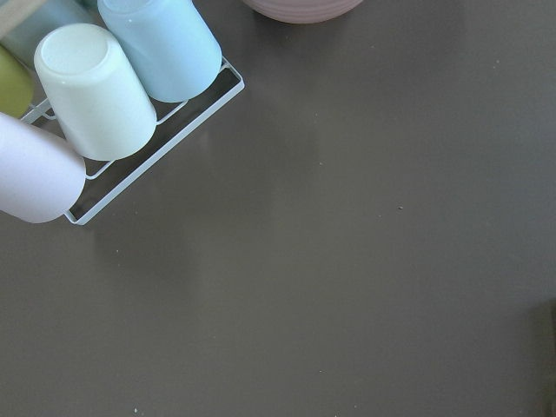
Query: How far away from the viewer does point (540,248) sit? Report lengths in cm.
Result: 37.9
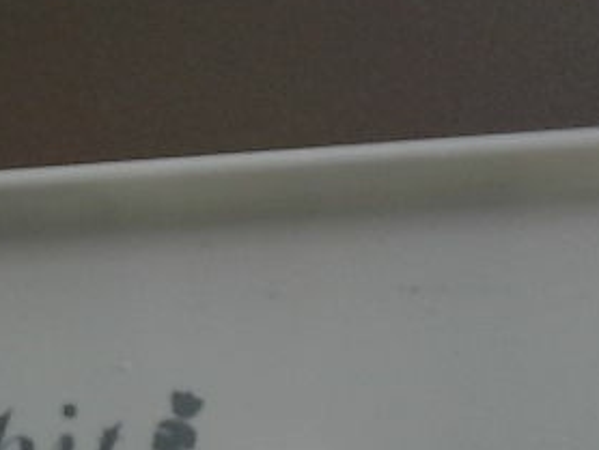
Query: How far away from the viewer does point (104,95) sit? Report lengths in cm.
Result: 16.8
